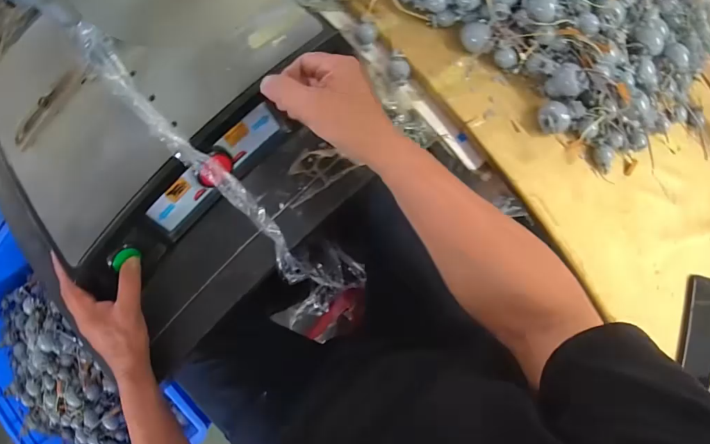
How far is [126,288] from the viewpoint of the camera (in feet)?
1.313

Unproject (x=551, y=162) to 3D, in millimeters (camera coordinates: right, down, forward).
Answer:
(215, -71, 437)

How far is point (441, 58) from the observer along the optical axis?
0.451 metres

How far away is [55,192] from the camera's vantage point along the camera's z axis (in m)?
0.386

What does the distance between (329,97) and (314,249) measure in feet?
2.036

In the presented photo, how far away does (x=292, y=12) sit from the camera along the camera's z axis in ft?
1.355

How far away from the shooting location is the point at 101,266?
408 mm

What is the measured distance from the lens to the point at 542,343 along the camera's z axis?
322 millimetres

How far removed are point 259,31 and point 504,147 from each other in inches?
11.33

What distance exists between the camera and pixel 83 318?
1.300ft

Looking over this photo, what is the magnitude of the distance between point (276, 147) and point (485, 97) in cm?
23.7

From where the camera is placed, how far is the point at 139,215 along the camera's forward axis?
416mm

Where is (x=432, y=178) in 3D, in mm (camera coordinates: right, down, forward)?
(63, -37, 352)

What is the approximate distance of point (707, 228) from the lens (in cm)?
42.8

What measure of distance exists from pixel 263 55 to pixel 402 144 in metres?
0.181

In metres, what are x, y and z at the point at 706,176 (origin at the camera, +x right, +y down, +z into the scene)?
(0.476, -0.083, 0.440)
